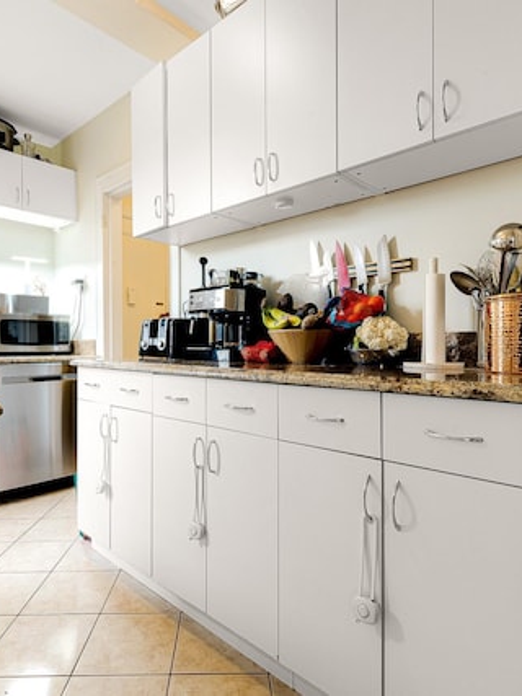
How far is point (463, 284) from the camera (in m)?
1.568
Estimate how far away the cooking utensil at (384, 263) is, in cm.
186.8
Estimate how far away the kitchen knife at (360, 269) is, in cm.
195.0
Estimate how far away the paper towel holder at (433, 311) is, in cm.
144.5
